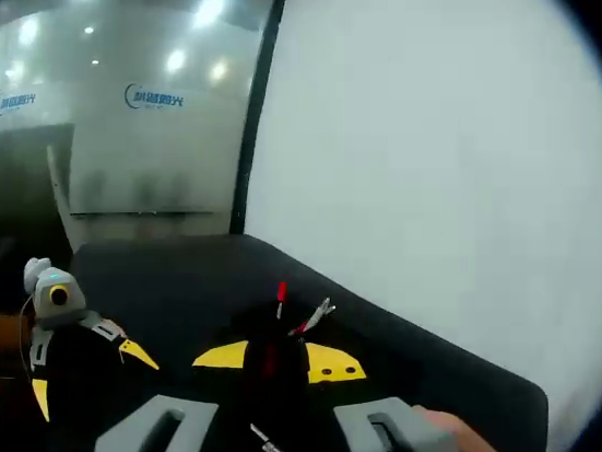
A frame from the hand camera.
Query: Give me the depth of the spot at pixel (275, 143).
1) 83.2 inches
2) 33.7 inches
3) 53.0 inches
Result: 2) 33.7 inches
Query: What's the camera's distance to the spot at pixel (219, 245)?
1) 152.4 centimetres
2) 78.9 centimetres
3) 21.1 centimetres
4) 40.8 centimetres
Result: 2) 78.9 centimetres
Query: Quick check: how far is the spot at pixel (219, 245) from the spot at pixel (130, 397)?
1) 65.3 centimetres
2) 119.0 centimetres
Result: 1) 65.3 centimetres
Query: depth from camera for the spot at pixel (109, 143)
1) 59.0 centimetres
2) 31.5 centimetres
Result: 1) 59.0 centimetres
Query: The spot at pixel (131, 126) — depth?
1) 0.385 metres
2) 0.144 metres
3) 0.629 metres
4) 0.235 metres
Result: 3) 0.629 metres
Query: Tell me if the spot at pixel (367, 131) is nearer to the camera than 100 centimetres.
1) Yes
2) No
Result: 1) Yes
